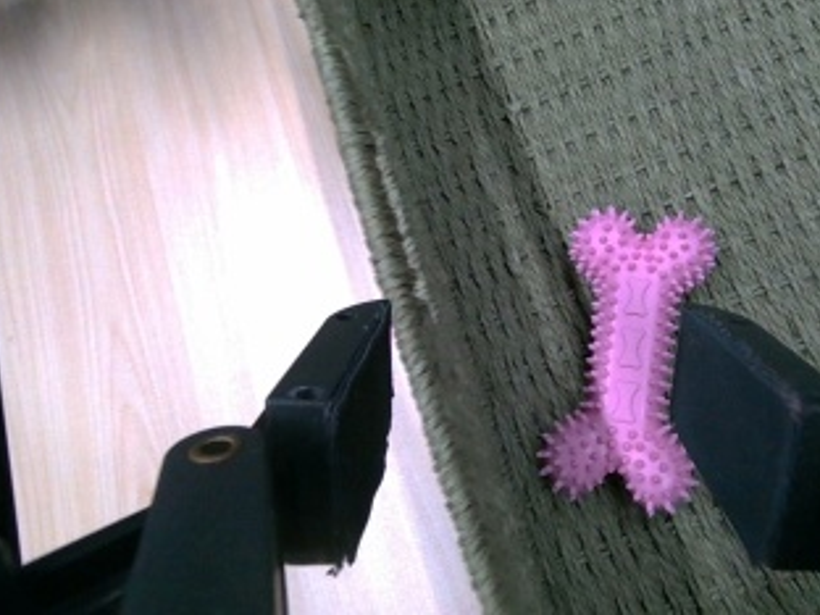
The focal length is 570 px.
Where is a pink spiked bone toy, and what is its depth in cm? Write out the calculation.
Pixel: (632, 361)
Edges: (617, 472), (644, 232)
Apparent size = sqrt((644 - 617)^2 + (472 - 232)^2) = 242 px
True size ≈ 9.3 cm
Depth = focal length * true size / apparent size = 570 * 9.3 / 242 = 21.9 cm
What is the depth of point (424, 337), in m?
0.142
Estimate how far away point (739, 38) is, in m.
0.269
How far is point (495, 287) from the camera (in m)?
0.261
